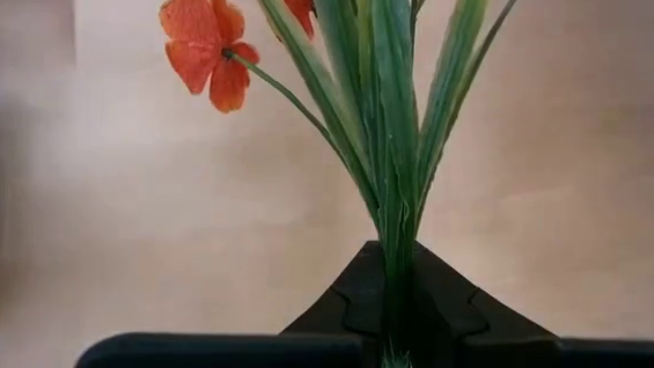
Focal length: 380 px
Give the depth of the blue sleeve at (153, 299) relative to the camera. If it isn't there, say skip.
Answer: skip
Find the bundled green stems. Give the pixel, then the depth in centimetres. If it isn't there, say skip.
Answer: (395, 188), 9.1 cm
Point (308, 256) is how far from the camera?
Answer: around 18.6 cm
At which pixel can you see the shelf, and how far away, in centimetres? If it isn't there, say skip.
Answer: skip
Checking: how far is point (637, 176) from my camera right now?
Answer: around 22.1 cm
